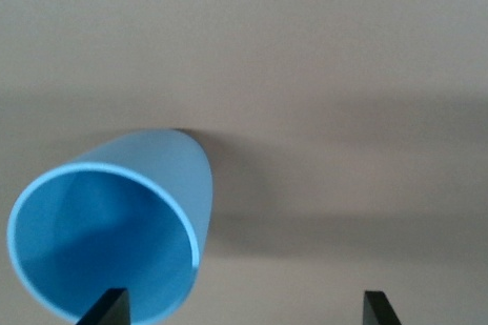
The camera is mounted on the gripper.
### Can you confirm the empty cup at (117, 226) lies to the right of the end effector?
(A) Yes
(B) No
B

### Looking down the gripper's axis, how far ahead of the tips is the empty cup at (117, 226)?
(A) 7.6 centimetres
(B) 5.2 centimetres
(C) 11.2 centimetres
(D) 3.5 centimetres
A

